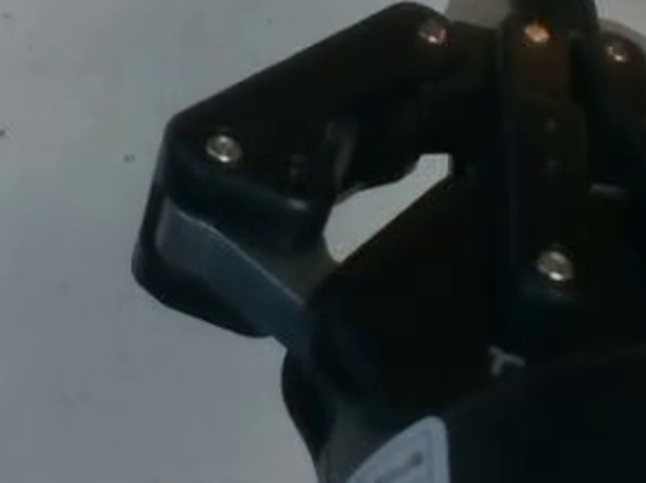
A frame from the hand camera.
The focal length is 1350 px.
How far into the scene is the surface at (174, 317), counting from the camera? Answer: 42.5 centimeters
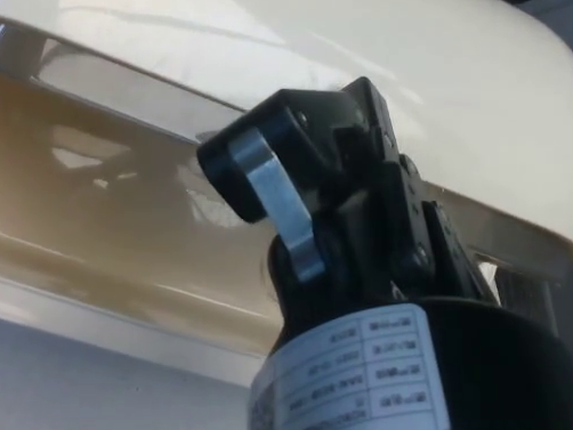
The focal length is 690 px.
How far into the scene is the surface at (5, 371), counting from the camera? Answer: 47.7 centimeters
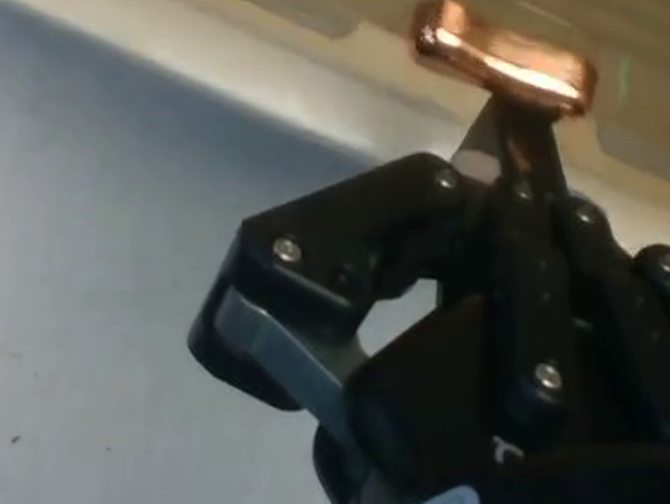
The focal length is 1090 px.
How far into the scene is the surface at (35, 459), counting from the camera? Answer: 45.8 centimeters
